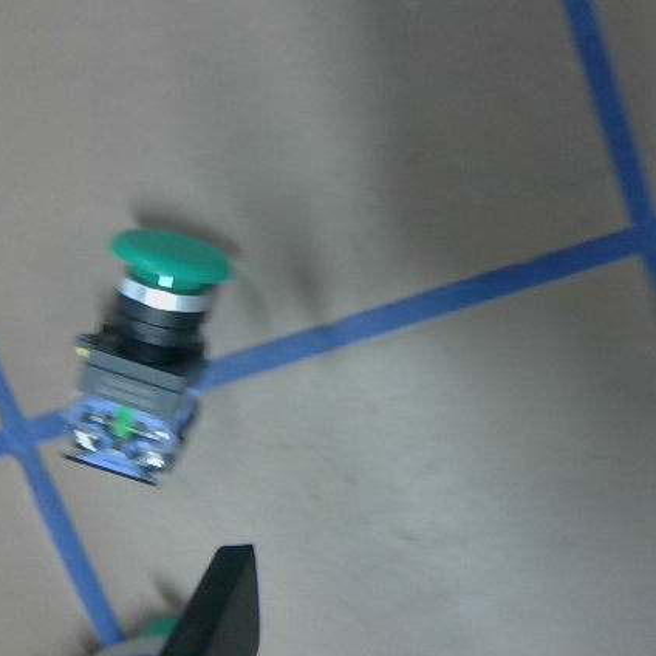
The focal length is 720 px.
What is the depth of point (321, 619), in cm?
28.1
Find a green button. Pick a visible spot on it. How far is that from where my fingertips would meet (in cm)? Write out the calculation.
Where the fingertips would meet: pixel (469, 557), depth ≈ 16.0 cm
Green button: pixel (174, 262), depth ≈ 22.3 cm
Forward = object depth - fingertip depth = 22.3 - 16.0 = 6.3 cm
Right of the fingertips ≈ -8.7 cm
Down from the fingertips ≈ -6.9 cm
Total distance = √(forward² + right² + down²) = √(6.3² + (-8.7)² + (-6.9)²) = 12.8 cm
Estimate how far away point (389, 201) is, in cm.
25.4
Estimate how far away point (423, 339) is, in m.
0.263
